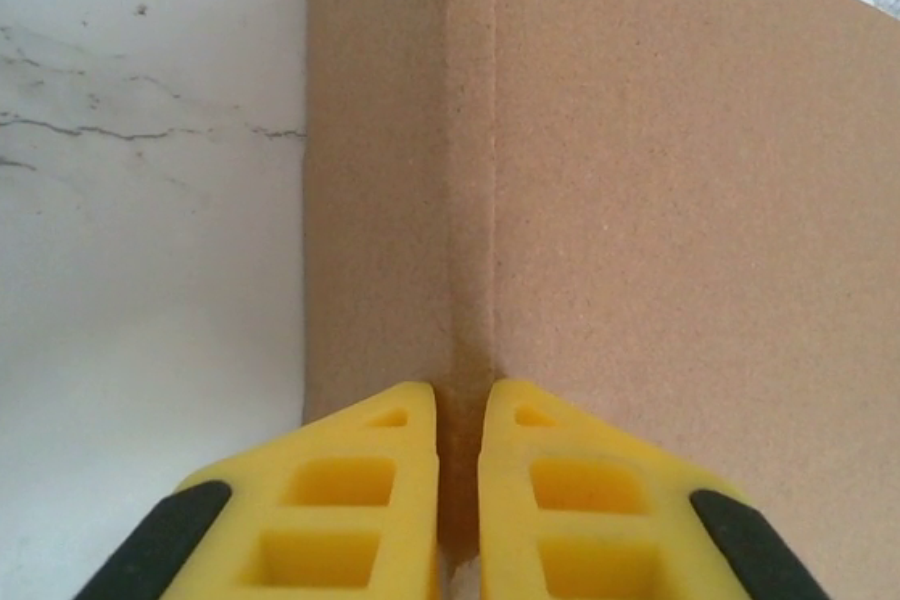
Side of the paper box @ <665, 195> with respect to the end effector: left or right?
right

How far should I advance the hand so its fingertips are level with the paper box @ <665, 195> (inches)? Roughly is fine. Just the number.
2

